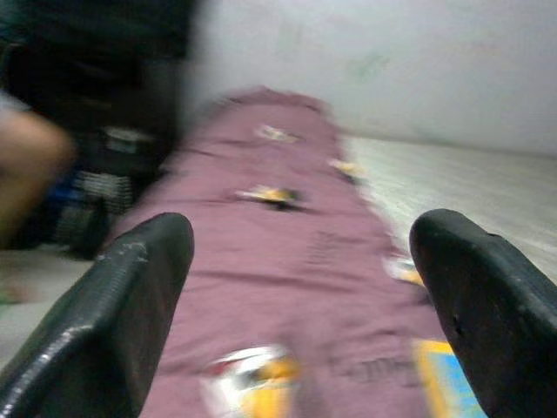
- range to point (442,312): 8.6 centimeters.
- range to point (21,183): 83.8 centimeters.
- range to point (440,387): 35.8 centimeters.
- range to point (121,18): 88.8 centimeters.
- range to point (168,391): 34.3 centimeters.
